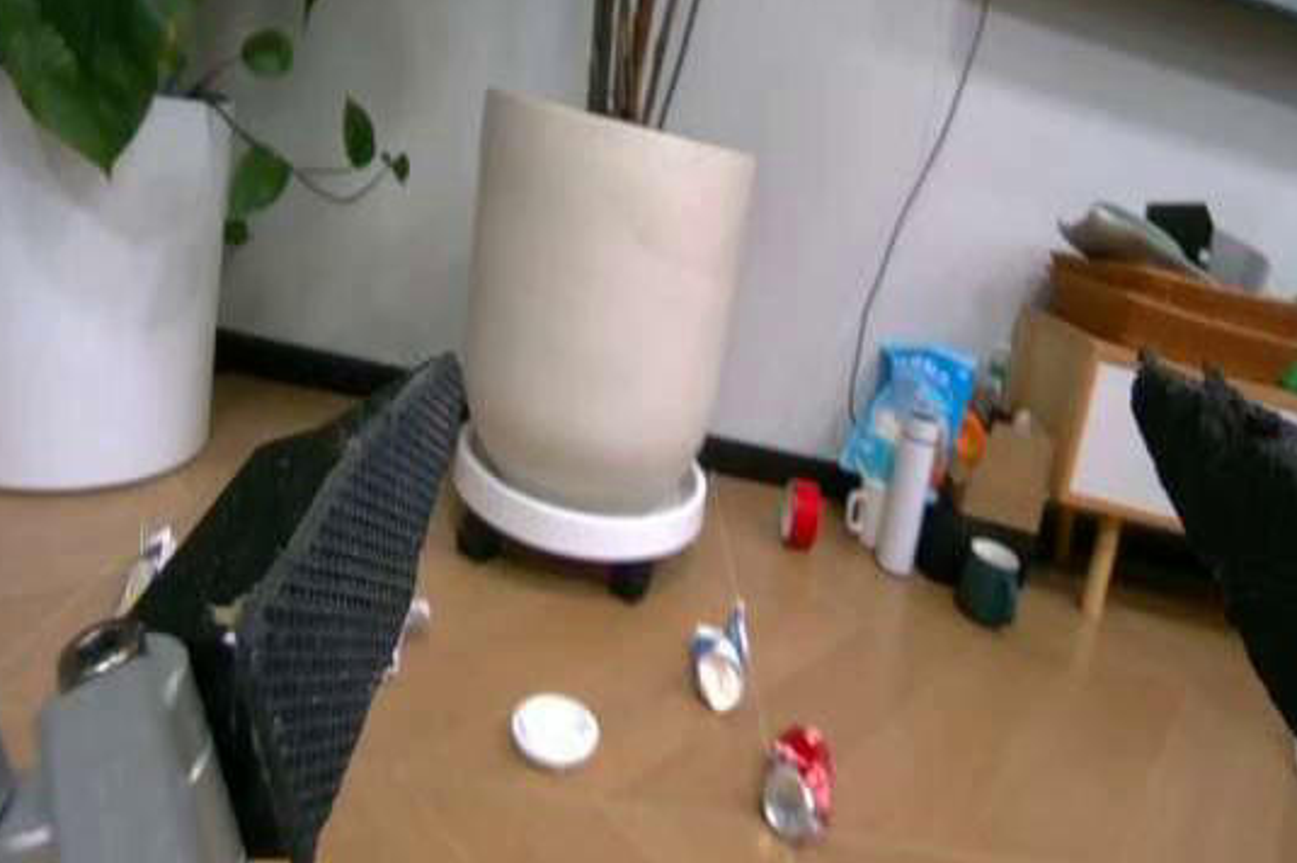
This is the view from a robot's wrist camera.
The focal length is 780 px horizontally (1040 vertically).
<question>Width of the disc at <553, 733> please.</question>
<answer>The width of the disc at <553, 733> is 9.6 centimeters.</answer>
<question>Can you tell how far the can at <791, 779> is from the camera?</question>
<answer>In camera coordinates, the can at <791, 779> has a depth of 81.5 centimeters.</answer>
